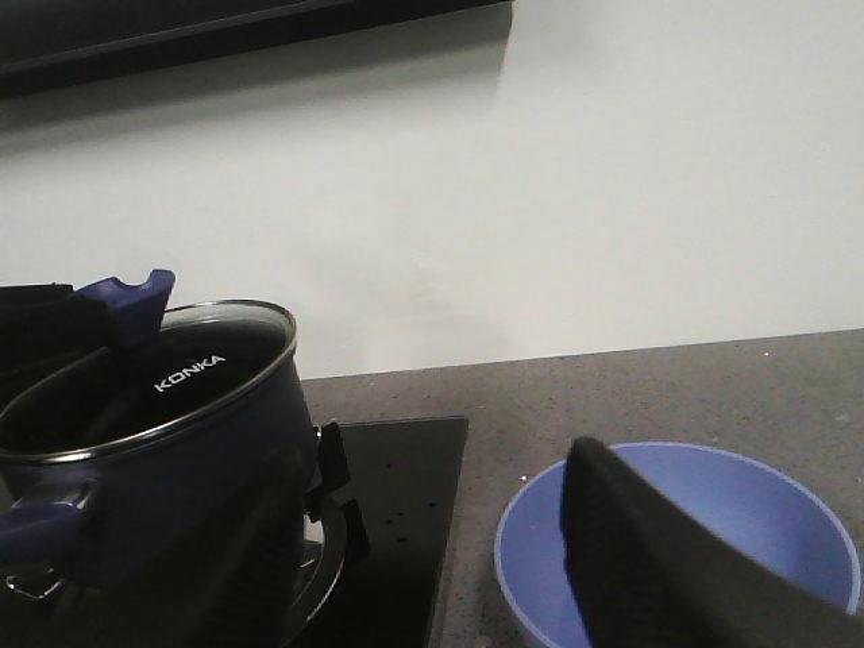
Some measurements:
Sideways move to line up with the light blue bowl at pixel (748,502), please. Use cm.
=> right by 15.8 cm
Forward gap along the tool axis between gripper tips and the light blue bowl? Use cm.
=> 17.8 cm
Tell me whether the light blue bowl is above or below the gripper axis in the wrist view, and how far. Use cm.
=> down by 13.7 cm
